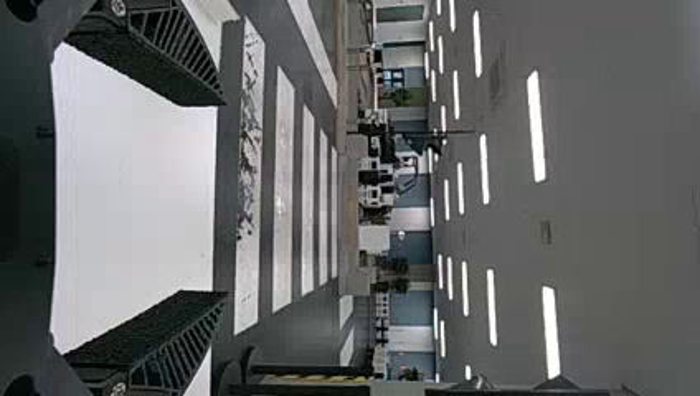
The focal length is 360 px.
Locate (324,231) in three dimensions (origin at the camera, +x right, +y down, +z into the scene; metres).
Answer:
(-0.462, 0.524, 5.311)

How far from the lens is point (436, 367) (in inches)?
526.30

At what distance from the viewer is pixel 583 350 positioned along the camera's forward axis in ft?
10.197

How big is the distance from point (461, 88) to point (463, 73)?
0.329m

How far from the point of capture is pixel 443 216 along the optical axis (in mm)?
11719

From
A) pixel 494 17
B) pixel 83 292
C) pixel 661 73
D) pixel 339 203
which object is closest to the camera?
pixel 83 292

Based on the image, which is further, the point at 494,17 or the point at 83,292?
the point at 494,17

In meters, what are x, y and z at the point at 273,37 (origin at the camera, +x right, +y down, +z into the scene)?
(-0.744, -1.441, 3.225)

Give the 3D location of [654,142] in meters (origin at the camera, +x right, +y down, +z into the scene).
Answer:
(1.888, -0.340, 2.244)

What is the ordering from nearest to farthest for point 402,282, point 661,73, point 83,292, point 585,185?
point 83,292
point 661,73
point 585,185
point 402,282

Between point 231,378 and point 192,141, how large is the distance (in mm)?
2090

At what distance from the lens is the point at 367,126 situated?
288.32 inches

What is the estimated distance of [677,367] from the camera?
6.863 ft

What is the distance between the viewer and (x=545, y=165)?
3875 millimetres

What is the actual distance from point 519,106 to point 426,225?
964.5cm

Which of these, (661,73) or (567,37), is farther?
(567,37)

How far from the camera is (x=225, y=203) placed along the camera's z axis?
2.248 m

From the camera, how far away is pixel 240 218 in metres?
2.463

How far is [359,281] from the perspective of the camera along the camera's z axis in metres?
6.728

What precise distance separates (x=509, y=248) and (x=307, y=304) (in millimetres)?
2992

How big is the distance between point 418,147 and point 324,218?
96.57 inches

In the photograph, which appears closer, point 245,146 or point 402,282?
point 245,146

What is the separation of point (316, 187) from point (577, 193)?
9.909 ft
